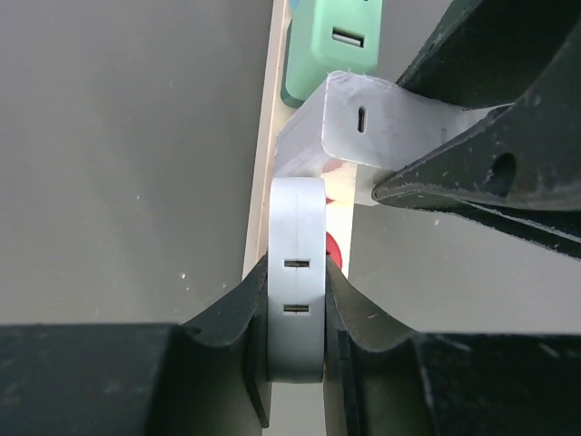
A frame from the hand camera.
Input: At what distance from the camera does the spot at column 93, row 104 appear? Round it.
Output: 18 cm
Input: Farther one, the spot at column 477, row 37 or the spot at column 200, row 224?
Output: the spot at column 200, row 224
Input: So how far away from us is the spot at column 129, row 84 in this picture? Round it.
Output: 18 cm
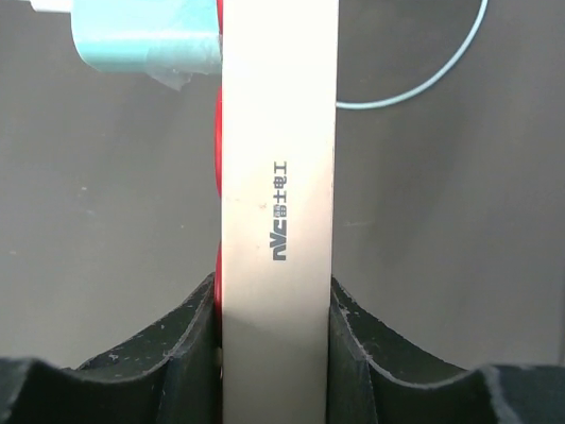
Input: At what distance from the camera does the spot at column 528, row 37 appear? Round it.
Output: 23 cm
Input: Farther one, the spot at column 141, row 201 or the spot at column 528, row 274?
Output: the spot at column 141, row 201
Input: So how far away from us is the spot at column 481, row 326 in this picture? Round it.
Output: 22 cm
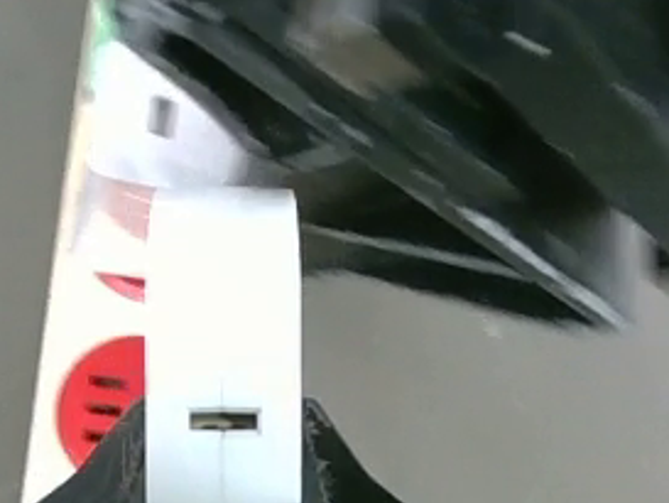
Input: At what distance from the camera does the spot at column 430, row 352 appear? Round it.
Output: 27 cm
Input: Farther one, the spot at column 599, row 391 or the spot at column 582, row 266?
Output: the spot at column 599, row 391
Input: So how far away from us is the spot at column 268, row 307 in this picture? Round it.
Output: 10 cm
